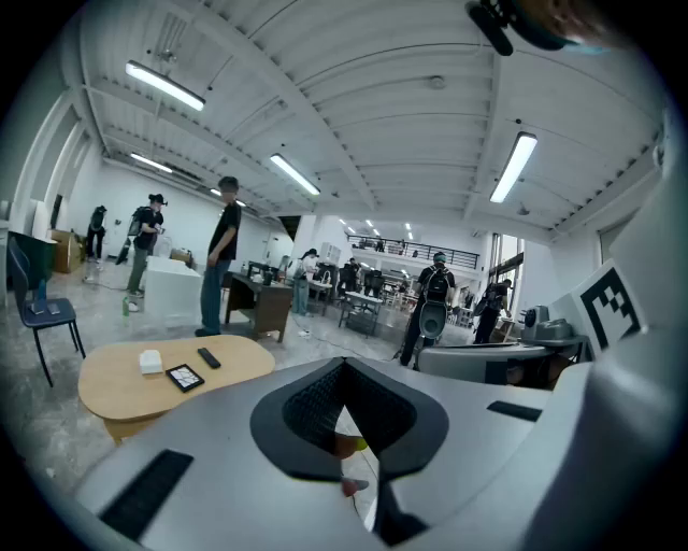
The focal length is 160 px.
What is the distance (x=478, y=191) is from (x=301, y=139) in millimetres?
2727

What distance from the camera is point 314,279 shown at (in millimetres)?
4274

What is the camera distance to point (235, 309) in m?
2.05

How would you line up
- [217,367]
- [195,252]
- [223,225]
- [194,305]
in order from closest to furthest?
[217,367] → [223,225] → [194,305] → [195,252]

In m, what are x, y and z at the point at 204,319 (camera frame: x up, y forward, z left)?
(-0.481, 1.523, 1.577)

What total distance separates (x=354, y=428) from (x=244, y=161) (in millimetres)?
4160

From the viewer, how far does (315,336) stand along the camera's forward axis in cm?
253.1

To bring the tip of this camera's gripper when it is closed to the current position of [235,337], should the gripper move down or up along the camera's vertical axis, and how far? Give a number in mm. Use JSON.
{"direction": "down", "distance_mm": 360}

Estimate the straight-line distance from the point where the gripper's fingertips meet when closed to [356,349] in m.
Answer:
2.52

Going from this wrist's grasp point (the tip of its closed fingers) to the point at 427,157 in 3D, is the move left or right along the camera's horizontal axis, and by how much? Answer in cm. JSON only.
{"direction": "right", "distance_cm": 116.4}

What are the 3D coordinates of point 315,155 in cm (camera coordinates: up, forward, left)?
(201.5, 229.7, 42.6)

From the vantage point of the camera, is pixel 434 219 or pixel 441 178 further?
pixel 434 219

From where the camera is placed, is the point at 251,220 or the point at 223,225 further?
the point at 251,220

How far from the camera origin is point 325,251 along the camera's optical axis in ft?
16.95

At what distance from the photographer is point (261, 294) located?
1605 mm

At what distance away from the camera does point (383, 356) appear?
2.32 meters

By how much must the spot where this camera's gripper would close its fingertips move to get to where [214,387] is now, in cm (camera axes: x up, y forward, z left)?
(-41.0, 38.8, 53.9)

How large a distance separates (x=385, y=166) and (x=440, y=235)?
3.80m

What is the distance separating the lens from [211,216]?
4.33 m

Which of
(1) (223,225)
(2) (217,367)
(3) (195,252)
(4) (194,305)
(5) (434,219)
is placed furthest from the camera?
(3) (195,252)

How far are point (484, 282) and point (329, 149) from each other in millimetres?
5759

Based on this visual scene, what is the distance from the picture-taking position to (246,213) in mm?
4709

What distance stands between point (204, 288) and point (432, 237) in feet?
19.63

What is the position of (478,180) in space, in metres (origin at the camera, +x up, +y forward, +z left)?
(1.303, 1.593, -1.838)

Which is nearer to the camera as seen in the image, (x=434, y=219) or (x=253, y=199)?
(x=434, y=219)

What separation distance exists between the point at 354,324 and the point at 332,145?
10.658 ft

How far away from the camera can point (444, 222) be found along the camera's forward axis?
280.9cm
